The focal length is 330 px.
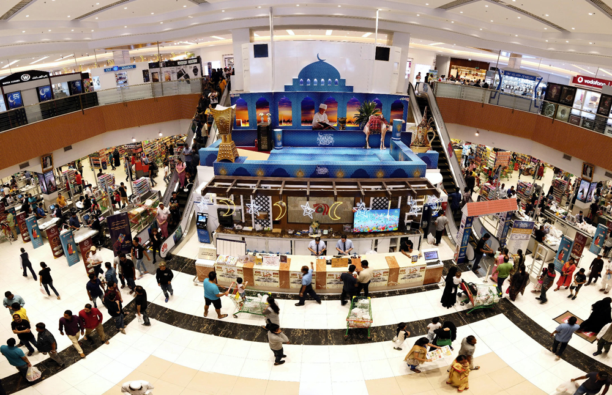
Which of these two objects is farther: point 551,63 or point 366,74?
point 551,63

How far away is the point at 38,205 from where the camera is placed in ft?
46.9

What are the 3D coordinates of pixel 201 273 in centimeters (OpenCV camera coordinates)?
(-300, 217, 952)

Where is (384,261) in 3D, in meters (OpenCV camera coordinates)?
(2.24, 1.82, 9.41)

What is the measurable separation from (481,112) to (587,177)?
5.88m

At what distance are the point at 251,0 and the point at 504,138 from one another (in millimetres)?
14554

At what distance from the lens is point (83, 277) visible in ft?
34.1

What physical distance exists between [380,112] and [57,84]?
46.8 feet

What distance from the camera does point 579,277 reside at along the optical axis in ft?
29.0

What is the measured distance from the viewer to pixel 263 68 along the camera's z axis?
14578mm

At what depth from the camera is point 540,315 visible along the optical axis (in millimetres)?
8531

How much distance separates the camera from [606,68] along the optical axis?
1953 centimetres

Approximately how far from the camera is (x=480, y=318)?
843 cm

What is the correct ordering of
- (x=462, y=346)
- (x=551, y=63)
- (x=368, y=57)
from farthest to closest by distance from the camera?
(x=551, y=63) → (x=368, y=57) → (x=462, y=346)

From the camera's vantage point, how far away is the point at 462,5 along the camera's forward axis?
50.1 feet

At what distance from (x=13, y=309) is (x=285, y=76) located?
39.8 feet

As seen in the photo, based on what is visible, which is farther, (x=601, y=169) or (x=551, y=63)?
(x=551, y=63)

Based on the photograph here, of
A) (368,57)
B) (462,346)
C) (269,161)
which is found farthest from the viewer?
(368,57)

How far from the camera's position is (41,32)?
685 inches

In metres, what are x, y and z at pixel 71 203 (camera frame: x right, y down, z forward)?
(-10.92, 0.27, 15.40)

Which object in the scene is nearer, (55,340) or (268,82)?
(55,340)

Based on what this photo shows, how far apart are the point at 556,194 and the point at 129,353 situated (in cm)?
1898

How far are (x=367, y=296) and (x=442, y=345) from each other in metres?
2.17
